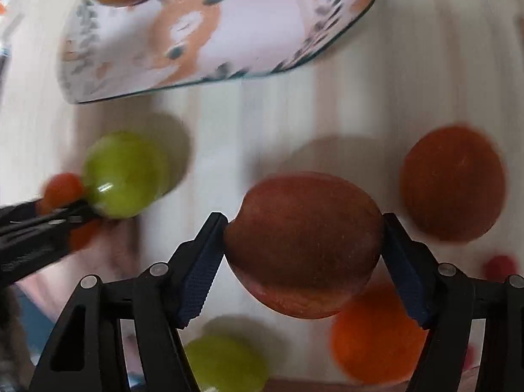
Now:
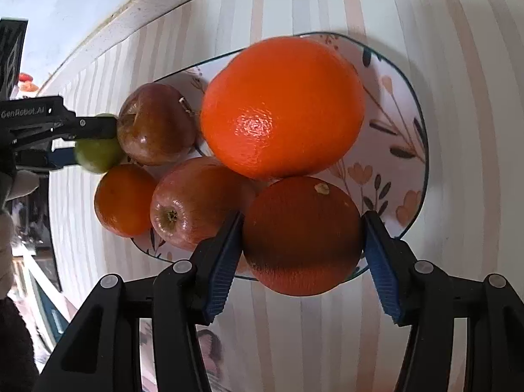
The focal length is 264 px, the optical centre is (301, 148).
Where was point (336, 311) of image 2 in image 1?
[281, 145]
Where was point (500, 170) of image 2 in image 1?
[453, 13]
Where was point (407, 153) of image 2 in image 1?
out of view
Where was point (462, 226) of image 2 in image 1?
[420, 52]
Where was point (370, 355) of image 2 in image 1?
hidden
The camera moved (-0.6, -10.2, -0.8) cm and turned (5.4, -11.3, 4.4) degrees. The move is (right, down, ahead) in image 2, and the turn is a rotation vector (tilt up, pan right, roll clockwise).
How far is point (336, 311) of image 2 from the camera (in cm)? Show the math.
Match in image 1: (281, 145)
Lens distortion: too large to triangulate
Depth by eye ~ 15.7 cm
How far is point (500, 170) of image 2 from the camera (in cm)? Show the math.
Match in image 1: (453, 13)
Lens distortion: too large to triangulate
Depth by eye ~ 13.3 cm
